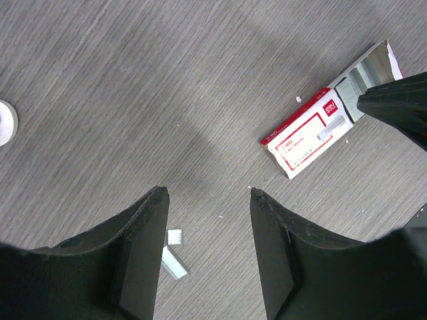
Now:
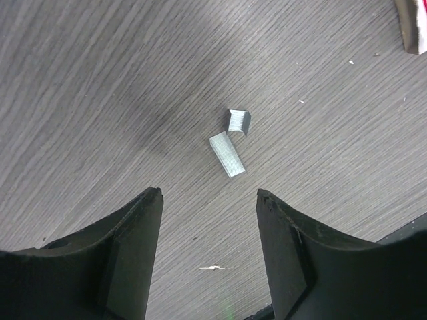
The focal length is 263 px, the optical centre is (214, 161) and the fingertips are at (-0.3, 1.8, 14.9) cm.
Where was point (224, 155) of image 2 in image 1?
[170, 263]
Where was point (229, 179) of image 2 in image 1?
[177, 280]
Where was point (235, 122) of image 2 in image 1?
[173, 238]
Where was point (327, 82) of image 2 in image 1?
[236, 201]
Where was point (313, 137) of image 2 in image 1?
[237, 239]
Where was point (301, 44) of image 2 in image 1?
[210, 181]
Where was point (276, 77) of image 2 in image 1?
[198, 204]
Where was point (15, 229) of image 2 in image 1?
out of view
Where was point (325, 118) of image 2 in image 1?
[242, 224]
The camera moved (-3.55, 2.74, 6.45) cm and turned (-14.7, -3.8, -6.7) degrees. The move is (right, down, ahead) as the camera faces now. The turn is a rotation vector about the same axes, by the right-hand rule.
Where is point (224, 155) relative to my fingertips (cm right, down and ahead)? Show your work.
Match in image 1: (170, 263)
Lens distortion: small
Without the rotation = (170, 263) rotated by (14.7, 3.8, 6.7) degrees = (183, 186)
Parallax in x = 183 - 224 = -41 px
Pixels from centre = 183 - 214 = -31 px
Depth = (focal length · move right - pixels from centre · move ahead) / parallax = (263 · (-3.55) - (-31) · 6.45) / (-41) = (-933.65 - (-199.95)) / (-41) = -733.7 / (-41) = 17.9 cm
Right of the camera = (x - centre x) · depth / focal length = (224 - 214) · 17.9 / 263 = 0.7 cm
Down from the camera = (y - centre y) · depth / focal length = (155 - 161) · 17.9 / 263 = -0.4 cm
Offset = (right, down, depth) - fingertips = (0.7, -0.4, 17.9) - (-0.3, 1.8, 14.9) = (1.0, -2.2, 3.0) cm
Between the fingers? no
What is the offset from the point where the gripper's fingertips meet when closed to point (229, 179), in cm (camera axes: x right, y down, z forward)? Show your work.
Match in image 1: (177, 280)
Lens distortion: small
Without the rotation = (177, 280) rotated by (14.7, 3.8, 6.7) degrees = (188, 202)
Parallax in x = 188 - 229 = -41 px
Pixels from centre = 188 - 214 = -26 px
Depth = (focal length · move right - pixels from centre · move ahead) / parallax = (263 · (-3.55) - (-26) · 6.45) / (-41) = (-933.65 - (-167.7)) / (-41) = -765.95 / (-41) = 18.7 cm
Right of the camera = (x - centre x) · depth / focal length = (229 - 214) · 18.7 / 263 = 1.1 cm
Down from the camera = (y - centre y) · depth / focal length = (179 - 161) · 18.7 / 263 = 1.3 cm
Offset = (right, down, depth) - fingertips = (1.1, 1.3, 18.7) - (-0.3, 1.8, 14.9) = (1.4, -0.5, 3.8) cm
Between the fingers? no
